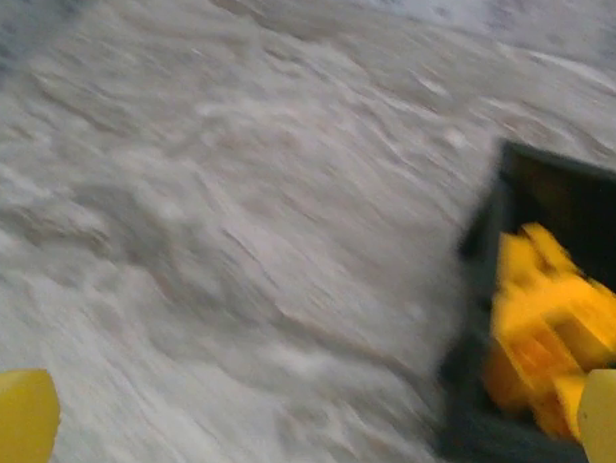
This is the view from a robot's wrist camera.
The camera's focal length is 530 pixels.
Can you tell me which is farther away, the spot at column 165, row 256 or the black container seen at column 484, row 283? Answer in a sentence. For the spot at column 165, row 256 versus the black container seen at column 484, row 283, the deeper object is the spot at column 165, row 256.
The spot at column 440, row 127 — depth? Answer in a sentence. The range from the camera to the spot at column 440, row 127 is 43.8 centimetres.
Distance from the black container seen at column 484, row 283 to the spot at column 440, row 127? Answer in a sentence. The distance of the spot at column 440, row 127 from the black container seen at column 484, row 283 is about 20.7 centimetres.
